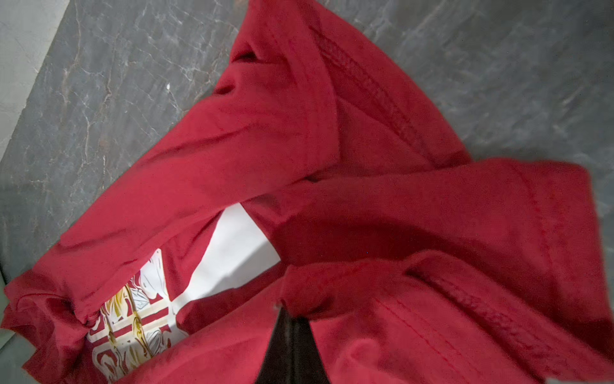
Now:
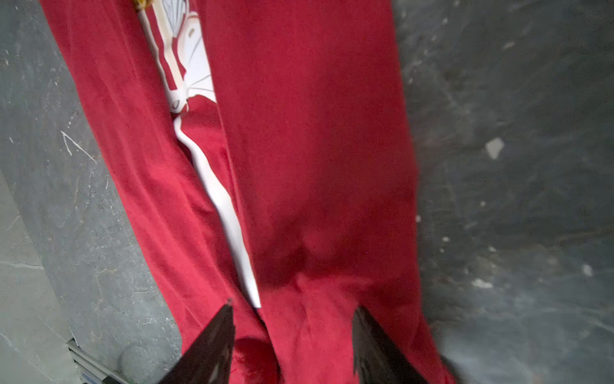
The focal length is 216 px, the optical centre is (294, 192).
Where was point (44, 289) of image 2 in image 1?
out of view
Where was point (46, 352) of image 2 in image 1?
out of view
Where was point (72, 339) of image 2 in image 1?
out of view
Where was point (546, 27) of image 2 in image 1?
out of view
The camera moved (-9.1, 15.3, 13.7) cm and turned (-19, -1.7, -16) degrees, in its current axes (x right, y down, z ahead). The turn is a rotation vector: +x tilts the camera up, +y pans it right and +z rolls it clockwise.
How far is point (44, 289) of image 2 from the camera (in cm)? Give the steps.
Same point in image 1: out of view, so can't triangulate
Depth ≈ 46.2 cm
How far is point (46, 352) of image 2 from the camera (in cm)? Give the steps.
Same point in image 1: out of view, so can't triangulate
Depth ≈ 46.0 cm
